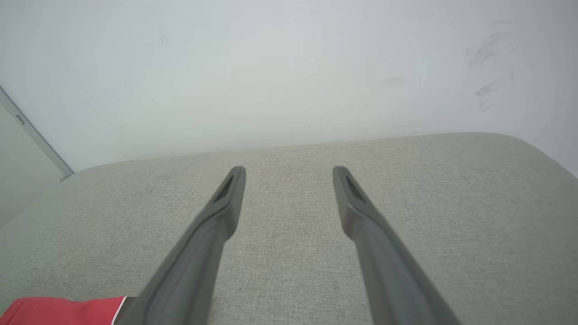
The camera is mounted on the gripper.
Input: What's the additional depth of the spot at <172, 164> compared with the spot at <376, 152> (meters)?
Output: approx. 0.112 m
Input: What depth would a depth sensor at the camera report for the spot at <503, 69> (meters)?
Output: approx. 0.464 m
Input: Depth to the spot at <394, 92>, please. [meters]
Output: approx. 0.534 m
Input: Checking: how far is the spot at <243, 259> from my camera right now (meters)?
Output: approx. 0.265 m
Input: Could you estimate how far the spot at <422, 197> is from the camera (meters)?
Output: approx. 0.296 m
